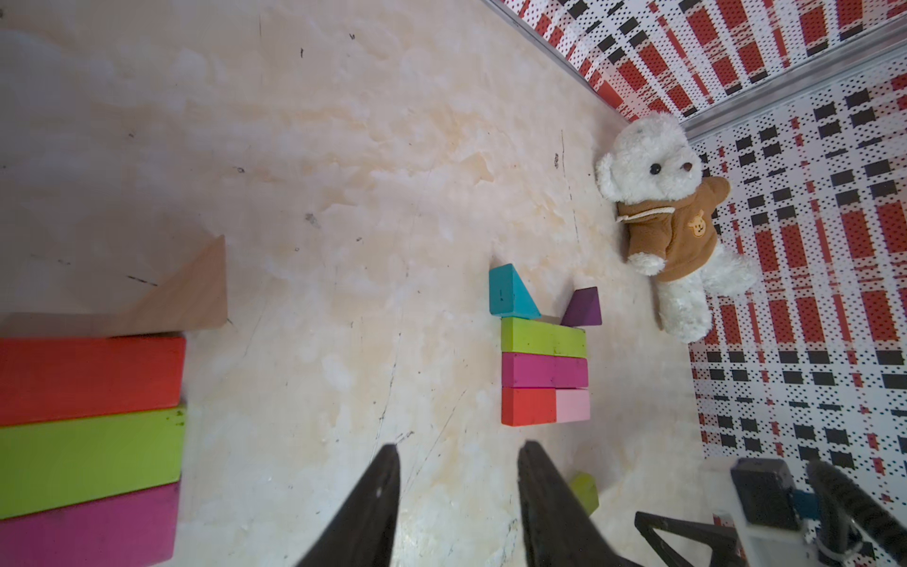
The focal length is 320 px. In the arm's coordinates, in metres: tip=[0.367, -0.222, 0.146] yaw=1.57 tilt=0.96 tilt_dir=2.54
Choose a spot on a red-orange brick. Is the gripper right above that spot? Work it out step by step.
Red-orange brick: pixel (527, 406)
Where the gripper would land: (322, 418)
Offset right in the image ≈ 0.172 m
Offset up in the image ≈ -0.002 m
Image right, in the arm's axes = (cos(yaw), sin(yaw)) = (cos(1.57), sin(1.57)) = (0.001, 1.000)
Image up, in the arm's axes = (-sin(yaw), cos(yaw)) = (-1.000, 0.001)
Move = offset right × image right + offset up × image up = 0.172 × (0.001, 1.000) + (-0.002) × (-1.000, 0.001) = (0.002, 0.172) m
Goal = tip + move = (0.367, -0.222) + (0.002, 0.172) = (0.369, -0.050) m
Distance to move = √(0.002² + 0.172²) = 0.172 m
Lined up (within 0.02 m)? 0.172 ≥ 0.02, so no
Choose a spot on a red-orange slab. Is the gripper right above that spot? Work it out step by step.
Red-orange slab: pixel (88, 373)
Where the gripper would land: (322, 418)
Offset right in the image ≈ -0.099 m
Offset up in the image ≈ 0.025 m
Image right, in the arm's axes = (cos(yaw), sin(yaw)) = (cos(1.57), sin(1.57)) = (0.001, 1.000)
Image up, in the arm's axes = (-sin(yaw), cos(yaw)) = (-1.000, 0.001)
Move = offset right × image right + offset up × image up = -0.099 × (0.001, 1.000) + 0.025 × (-1.000, 0.001) = (-0.025, -0.099) m
Goal = tip + move = (0.367, -0.222) + (-0.025, -0.099) = (0.342, -0.321) m
Distance to move = √((-0.025)² + (-0.099)²) = 0.102 m
Lined up (within 0.02 m)? 0.102 ≥ 0.02, so no
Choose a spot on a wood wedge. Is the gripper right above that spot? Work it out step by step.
Wood wedge: pixel (192, 294)
Where the gripper would land: (322, 418)
Offset right in the image ≈ -0.071 m
Offset up in the image ≈ 0.057 m
Image right, in the arm's axes = (cos(yaw), sin(yaw)) = (cos(1.57), sin(1.57)) = (0.001, 1.000)
Image up, in the arm's axes = (-sin(yaw), cos(yaw)) = (-1.000, 0.001)
Move = offset right × image right + offset up × image up = -0.071 × (0.001, 1.000) + 0.057 × (-1.000, 0.001) = (-0.057, -0.071) m
Goal = tip + move = (0.367, -0.222) + (-0.057, -0.071) = (0.310, -0.293) m
Distance to move = √((-0.057)² + (-0.071)²) = 0.091 m
Lined up (within 0.02 m)? 0.091 ≥ 0.02, so no
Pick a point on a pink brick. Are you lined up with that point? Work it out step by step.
Pink brick: pixel (574, 405)
Where the gripper would land: (322, 418)
Offset right in the image ≈ 0.245 m
Offset up in the image ≈ -0.005 m, after correcting for the viewing angle (in raw pixels, the point is above the landing spot)
Image right, in the arm's axes = (cos(yaw), sin(yaw)) = (cos(1.57), sin(1.57)) = (0.001, 1.000)
Image up, in the arm's axes = (-sin(yaw), cos(yaw)) = (-1.000, 0.001)
Move = offset right × image right + offset up × image up = 0.245 × (0.001, 1.000) + (-0.005) × (-1.000, 0.001) = (0.005, 0.245) m
Goal = tip + move = (0.367, -0.222) + (0.005, 0.245) = (0.372, 0.023) m
Distance to move = √(0.005² + 0.245²) = 0.245 m
Lined up (within 0.02 m)? 0.245 ≥ 0.02, so no
